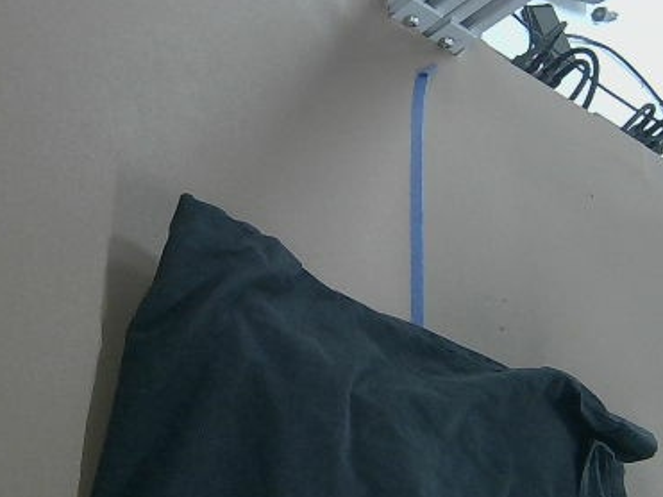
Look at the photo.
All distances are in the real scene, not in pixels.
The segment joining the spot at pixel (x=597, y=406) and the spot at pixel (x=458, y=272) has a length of 0.12 metres.
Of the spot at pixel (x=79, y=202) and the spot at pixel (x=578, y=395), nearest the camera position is the spot at pixel (x=79, y=202).
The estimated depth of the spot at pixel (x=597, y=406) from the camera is 0.53 metres.
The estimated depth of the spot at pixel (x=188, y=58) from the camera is 0.43 metres.
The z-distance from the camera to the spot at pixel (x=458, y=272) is 0.52 metres.
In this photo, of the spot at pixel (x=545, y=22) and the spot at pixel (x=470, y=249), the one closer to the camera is the spot at pixel (x=470, y=249).
